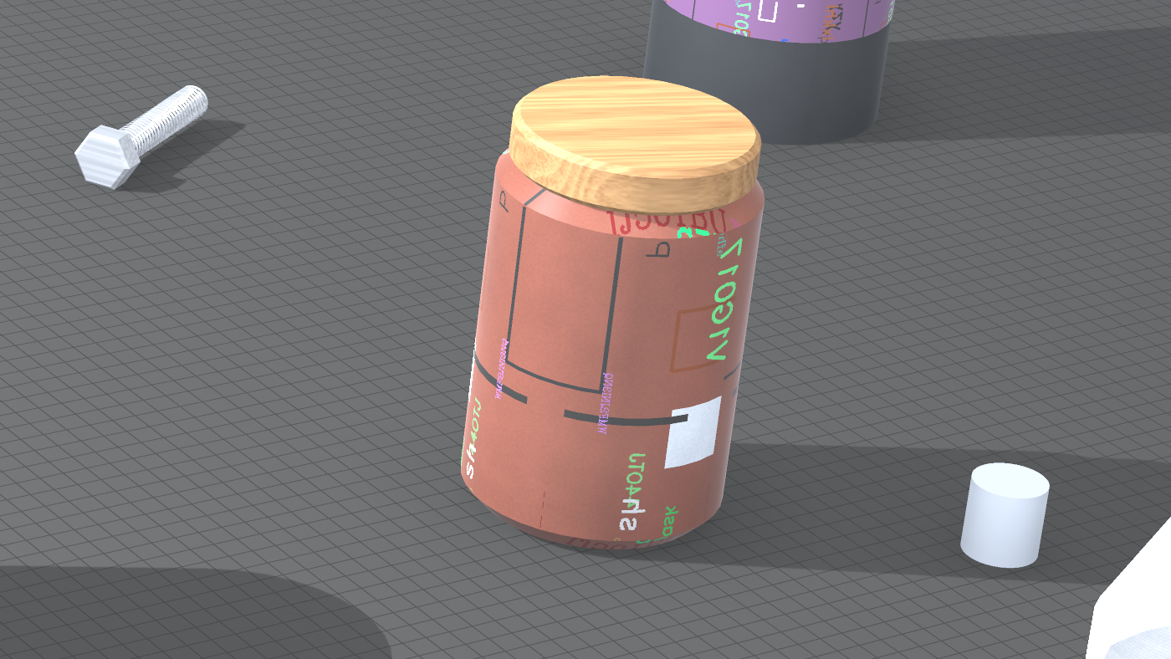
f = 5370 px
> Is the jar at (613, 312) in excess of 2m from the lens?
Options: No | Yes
No
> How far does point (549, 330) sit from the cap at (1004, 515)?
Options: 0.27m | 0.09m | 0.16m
0.16m
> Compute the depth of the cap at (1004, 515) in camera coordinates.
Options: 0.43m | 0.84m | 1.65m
1.65m
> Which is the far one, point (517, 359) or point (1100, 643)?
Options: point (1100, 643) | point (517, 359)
point (517, 359)
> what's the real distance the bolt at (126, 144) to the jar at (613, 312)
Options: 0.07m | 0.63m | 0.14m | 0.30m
0.30m
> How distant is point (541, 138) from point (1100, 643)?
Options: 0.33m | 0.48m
0.33m
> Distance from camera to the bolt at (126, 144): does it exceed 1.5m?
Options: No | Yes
Yes
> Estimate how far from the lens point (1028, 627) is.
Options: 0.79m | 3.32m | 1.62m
1.62m
